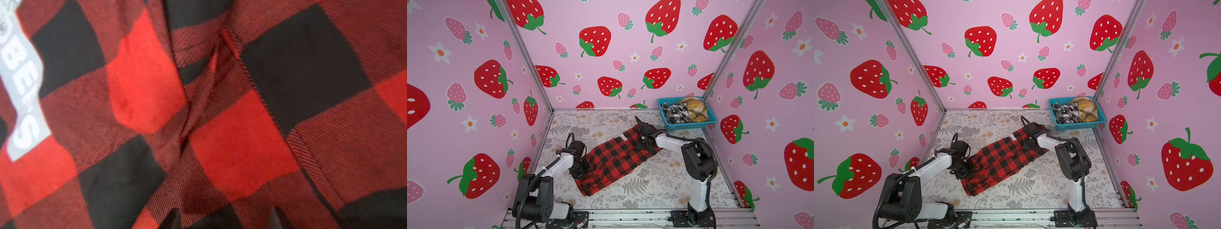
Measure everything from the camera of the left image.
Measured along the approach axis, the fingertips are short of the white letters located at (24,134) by 0.03 m.
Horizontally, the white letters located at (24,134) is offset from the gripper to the left.
